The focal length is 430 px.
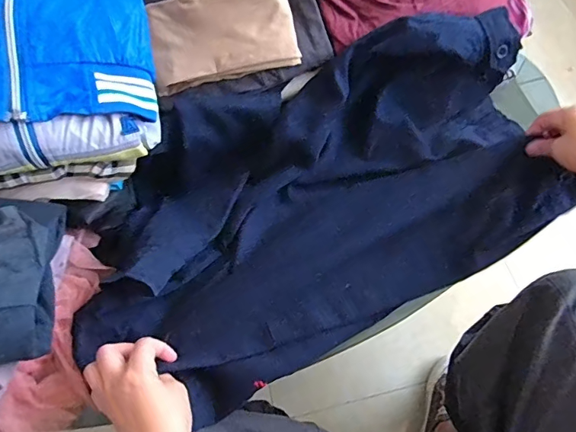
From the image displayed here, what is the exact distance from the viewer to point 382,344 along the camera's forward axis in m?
0.923

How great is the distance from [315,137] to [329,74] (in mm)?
84

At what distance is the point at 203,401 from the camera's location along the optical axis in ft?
1.563

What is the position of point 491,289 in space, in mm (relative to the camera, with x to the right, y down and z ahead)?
(479, 173, 982)

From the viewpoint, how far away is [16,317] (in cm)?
41.2

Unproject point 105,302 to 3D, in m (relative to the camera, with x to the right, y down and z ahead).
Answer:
(-0.207, 0.099, 0.498)

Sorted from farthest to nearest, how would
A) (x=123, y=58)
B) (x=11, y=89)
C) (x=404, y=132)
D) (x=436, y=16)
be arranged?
(x=404, y=132)
(x=436, y=16)
(x=123, y=58)
(x=11, y=89)

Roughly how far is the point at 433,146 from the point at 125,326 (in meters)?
0.465

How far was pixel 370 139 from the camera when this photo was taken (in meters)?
0.590

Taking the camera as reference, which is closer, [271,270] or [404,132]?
[271,270]

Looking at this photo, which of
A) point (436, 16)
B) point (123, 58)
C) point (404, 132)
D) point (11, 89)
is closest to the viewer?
point (11, 89)

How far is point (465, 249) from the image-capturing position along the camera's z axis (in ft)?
1.752

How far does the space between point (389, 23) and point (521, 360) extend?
0.454 m

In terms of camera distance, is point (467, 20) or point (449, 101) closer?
point (467, 20)

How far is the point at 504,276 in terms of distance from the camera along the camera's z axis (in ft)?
3.243

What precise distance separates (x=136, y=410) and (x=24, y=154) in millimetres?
269

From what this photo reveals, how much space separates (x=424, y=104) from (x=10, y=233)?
20.63 inches

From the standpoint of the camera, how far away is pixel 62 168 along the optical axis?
0.482 metres

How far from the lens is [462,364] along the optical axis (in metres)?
0.629

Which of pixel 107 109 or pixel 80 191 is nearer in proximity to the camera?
pixel 107 109

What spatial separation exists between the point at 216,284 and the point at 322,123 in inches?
10.04

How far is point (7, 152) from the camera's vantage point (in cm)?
43.0

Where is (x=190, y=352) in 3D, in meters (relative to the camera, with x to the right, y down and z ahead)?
(-0.105, 0.150, 0.475)
